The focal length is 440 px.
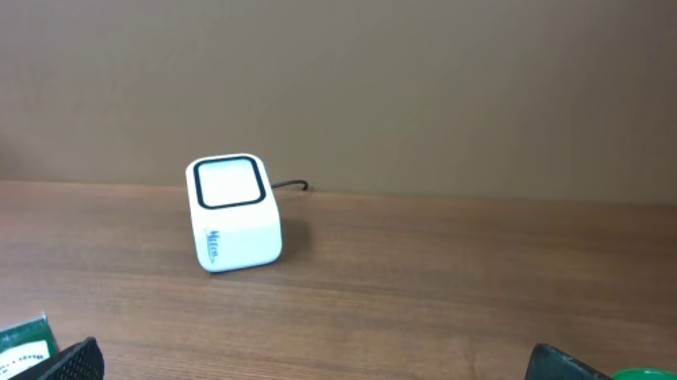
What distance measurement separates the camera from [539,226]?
0.54 m

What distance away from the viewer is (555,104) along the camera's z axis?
0.57 metres

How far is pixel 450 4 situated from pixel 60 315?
0.53 meters

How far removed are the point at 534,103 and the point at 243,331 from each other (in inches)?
17.67

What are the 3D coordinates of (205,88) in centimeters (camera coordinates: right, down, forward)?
(-18.5, -14.0, 60.1)

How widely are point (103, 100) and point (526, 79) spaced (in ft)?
1.89

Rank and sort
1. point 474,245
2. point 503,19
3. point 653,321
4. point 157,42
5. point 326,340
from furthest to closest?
1. point 157,42
2. point 503,19
3. point 474,245
4. point 653,321
5. point 326,340

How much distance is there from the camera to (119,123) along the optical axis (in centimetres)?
63.4

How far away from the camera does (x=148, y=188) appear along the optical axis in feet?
2.14

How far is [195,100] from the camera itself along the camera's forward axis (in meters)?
0.61

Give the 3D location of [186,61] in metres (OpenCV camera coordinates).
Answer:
(-0.207, -0.174, 0.589)

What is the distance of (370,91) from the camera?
58.2 cm

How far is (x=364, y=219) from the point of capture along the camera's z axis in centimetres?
56.1

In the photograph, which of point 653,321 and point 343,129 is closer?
point 653,321

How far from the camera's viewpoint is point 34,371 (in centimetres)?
7.2

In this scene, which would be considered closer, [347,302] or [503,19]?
[347,302]

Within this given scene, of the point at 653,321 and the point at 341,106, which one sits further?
the point at 341,106

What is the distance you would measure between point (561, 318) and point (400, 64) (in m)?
0.34

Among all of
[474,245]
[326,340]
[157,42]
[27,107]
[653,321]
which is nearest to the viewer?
[326,340]

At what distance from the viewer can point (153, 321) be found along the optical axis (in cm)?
37.8

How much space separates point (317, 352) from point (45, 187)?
55.5 centimetres

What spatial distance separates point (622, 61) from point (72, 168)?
0.78 m

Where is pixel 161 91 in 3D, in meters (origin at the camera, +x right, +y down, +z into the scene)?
(-0.249, -0.139, 0.609)
